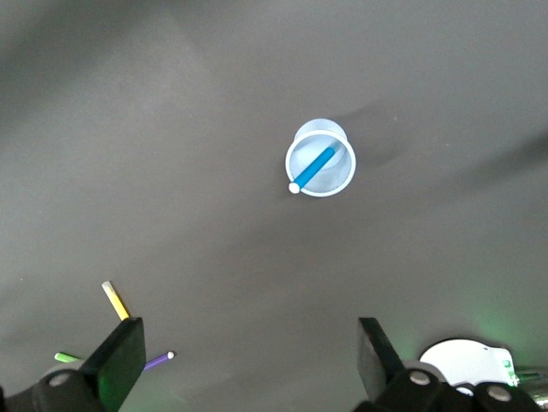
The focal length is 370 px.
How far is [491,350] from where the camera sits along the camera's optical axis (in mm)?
660

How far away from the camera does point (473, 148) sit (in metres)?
0.54

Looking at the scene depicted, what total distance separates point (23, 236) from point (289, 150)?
1.973 feet

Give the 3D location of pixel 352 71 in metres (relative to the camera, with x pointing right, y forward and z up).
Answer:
(0.110, 0.513, 0.190)

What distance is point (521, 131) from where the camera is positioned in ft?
1.70

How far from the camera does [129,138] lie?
603mm

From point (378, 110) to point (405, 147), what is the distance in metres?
0.07

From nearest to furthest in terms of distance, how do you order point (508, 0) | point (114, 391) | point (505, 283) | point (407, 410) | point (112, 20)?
point (407, 410) → point (114, 391) → point (508, 0) → point (112, 20) → point (505, 283)

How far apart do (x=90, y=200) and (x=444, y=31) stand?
2.081ft

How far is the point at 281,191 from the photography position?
60.6cm

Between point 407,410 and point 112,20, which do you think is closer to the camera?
point 407,410

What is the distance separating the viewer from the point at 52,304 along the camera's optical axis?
2.611ft

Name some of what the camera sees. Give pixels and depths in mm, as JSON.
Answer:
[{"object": "blue cup", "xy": [337, 171], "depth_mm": 532}]

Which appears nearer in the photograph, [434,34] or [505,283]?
[434,34]

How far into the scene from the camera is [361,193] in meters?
0.59

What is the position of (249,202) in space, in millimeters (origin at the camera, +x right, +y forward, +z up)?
(-42, 622, 6)

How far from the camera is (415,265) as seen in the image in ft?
2.07

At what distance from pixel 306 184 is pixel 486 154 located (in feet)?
0.89
